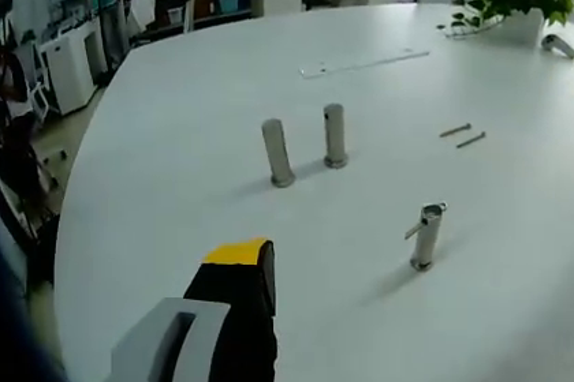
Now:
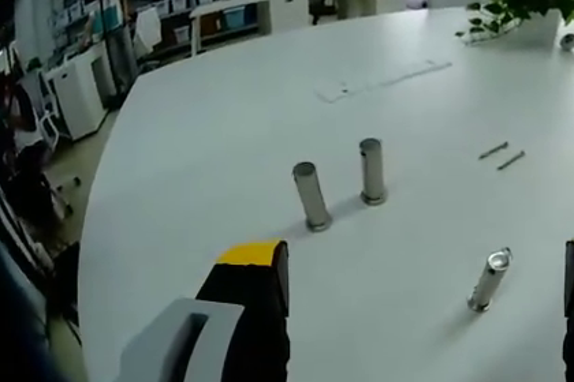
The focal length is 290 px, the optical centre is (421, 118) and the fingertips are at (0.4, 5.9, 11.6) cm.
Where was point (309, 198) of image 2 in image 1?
[275, 156]
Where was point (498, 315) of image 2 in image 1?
[440, 276]
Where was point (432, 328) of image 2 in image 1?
[373, 280]
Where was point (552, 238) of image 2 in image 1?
[502, 211]
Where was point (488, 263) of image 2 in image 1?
[422, 215]
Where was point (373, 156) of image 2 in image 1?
[336, 120]
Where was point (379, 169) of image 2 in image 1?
[341, 134]
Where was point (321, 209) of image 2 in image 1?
[286, 167]
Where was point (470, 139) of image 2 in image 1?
[435, 119]
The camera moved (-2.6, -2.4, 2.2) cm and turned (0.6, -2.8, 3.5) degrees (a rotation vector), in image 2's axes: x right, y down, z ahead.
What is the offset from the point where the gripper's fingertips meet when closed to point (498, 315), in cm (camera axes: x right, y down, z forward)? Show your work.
Match in image 1: (440, 276)
Lens distortion: too large to triangulate
Depth by eye ~ 17.2 cm
Right of the camera ~ 5.6 cm
Down from the camera ~ 14.5 cm
Offset = (right, down, depth) - fingertips = (5.6, 14.5, 17.2) - (0.4, 5.9, 11.6) = (5.2, 8.6, 5.6) cm
Between the fingers? no
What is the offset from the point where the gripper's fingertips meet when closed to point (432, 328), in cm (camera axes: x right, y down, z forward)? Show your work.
Match in image 1: (373, 280)
Lens distortion: too large to triangulate
Depth by eye ~ 16.4 cm
Right of the camera ~ 0.7 cm
Down from the camera ~ 14.7 cm
Offset = (right, down, depth) - fingertips = (0.7, 14.7, 16.4) - (0.4, 5.9, 11.6) = (0.3, 8.8, 4.8) cm
Between the fingers? no
